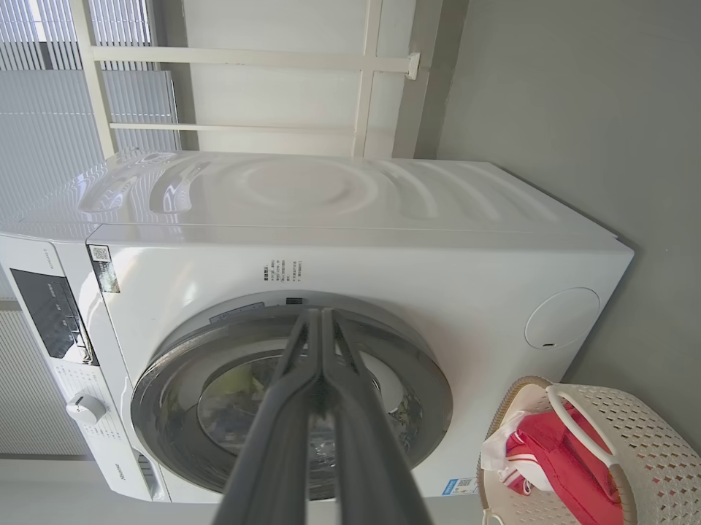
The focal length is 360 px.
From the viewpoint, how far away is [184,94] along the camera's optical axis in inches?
39.48

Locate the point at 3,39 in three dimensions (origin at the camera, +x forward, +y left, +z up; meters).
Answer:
(0.858, 0.973, 0.636)

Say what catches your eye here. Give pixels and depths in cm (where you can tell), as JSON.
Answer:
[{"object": "cream basket", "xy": [661, 453], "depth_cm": 34.9}, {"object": "white washing machine", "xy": [311, 211]}]

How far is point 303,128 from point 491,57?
1.740 feet

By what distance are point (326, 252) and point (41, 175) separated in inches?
47.42

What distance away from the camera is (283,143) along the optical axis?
3.604ft

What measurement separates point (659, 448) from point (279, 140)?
1.055 meters

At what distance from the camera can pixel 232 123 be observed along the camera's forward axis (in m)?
1.063

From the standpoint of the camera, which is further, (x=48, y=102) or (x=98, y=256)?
(x=48, y=102)

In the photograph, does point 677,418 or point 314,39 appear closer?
point 677,418

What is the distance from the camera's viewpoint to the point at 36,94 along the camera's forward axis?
3.062 feet

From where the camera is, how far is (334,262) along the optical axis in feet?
1.272

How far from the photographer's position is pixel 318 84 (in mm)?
1051

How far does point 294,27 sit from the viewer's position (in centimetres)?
96.3

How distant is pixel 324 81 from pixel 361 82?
11.1 centimetres

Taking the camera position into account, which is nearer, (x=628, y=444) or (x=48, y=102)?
(x=628, y=444)

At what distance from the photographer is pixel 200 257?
14.19 inches

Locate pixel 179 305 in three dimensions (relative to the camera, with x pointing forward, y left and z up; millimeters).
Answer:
(380, 191, -48)
